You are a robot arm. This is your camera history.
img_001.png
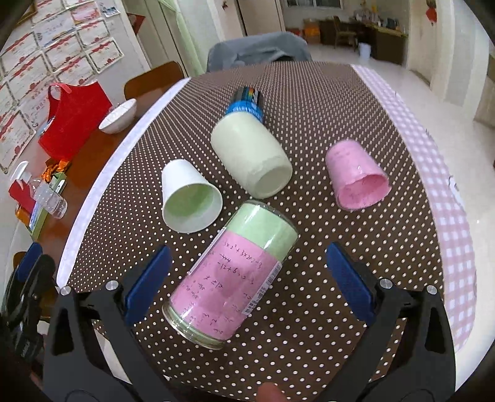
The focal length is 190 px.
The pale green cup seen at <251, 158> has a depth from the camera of 207 millimeters.
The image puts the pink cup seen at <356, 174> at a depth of 175 millimeters.
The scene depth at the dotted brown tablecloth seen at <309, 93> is 388 millimeters.
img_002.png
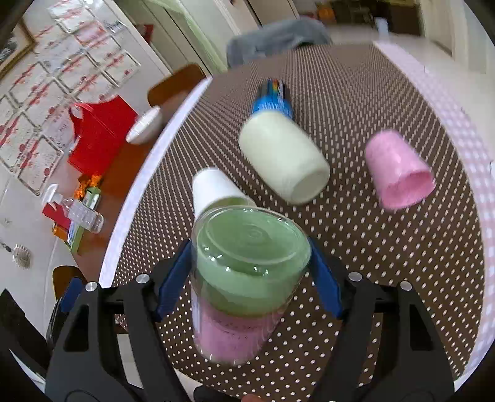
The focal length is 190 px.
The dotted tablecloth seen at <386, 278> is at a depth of 134 millimeters.
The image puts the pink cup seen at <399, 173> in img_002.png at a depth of 134 millimeters.
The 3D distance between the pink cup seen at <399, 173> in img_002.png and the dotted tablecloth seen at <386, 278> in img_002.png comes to 101 millimeters.
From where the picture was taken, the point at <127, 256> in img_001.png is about 232 millimeters away.
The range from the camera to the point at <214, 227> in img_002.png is 102 millimeters.
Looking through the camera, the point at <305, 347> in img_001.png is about 132 millimeters away.
